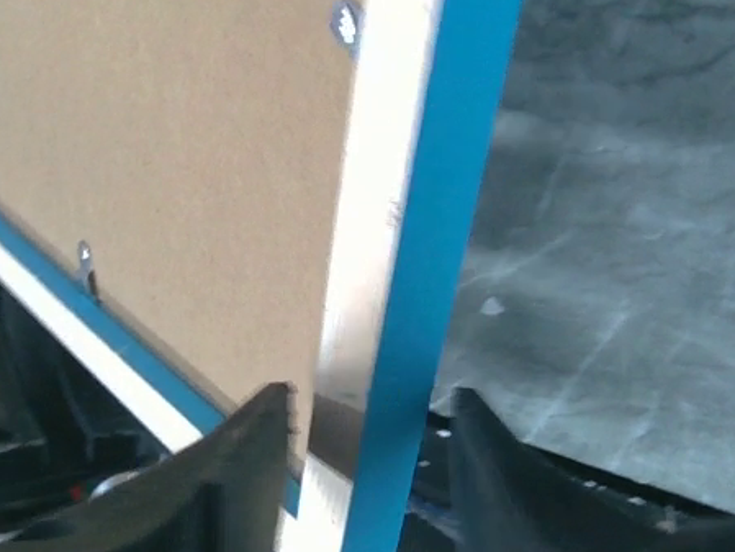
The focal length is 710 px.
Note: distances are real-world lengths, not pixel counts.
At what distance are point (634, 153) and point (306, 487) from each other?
17.1 centimetres

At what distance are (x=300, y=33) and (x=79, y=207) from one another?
0.123 metres

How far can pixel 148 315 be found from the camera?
21.8 centimetres

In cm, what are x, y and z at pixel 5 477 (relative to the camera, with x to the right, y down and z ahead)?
(-11.2, 6.2, 22.1)

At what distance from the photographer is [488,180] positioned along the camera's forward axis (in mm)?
287

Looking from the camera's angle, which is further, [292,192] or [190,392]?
[190,392]

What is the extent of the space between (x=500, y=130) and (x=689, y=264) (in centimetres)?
8.7

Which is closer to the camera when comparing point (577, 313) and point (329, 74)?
point (329, 74)

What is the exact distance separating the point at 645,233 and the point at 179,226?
0.169 m

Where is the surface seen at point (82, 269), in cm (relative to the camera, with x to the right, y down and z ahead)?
(-9.6, -0.2, 24.3)

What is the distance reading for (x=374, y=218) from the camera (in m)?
0.124

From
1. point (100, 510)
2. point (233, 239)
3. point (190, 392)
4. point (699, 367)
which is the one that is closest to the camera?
point (100, 510)

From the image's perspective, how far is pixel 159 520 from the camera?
7.6 centimetres

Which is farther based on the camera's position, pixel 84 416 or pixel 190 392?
pixel 84 416

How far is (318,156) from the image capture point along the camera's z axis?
147 millimetres

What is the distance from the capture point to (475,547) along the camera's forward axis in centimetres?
10.2

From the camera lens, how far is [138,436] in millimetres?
250

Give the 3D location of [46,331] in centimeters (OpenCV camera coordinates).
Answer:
(-11.7, 2.1, 26.4)

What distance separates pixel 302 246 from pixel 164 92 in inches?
2.40

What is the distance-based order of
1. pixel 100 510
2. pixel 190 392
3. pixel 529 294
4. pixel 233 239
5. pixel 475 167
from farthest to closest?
pixel 529 294 → pixel 190 392 → pixel 233 239 → pixel 475 167 → pixel 100 510

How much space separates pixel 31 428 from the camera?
0.231 metres

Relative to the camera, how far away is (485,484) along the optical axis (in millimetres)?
91
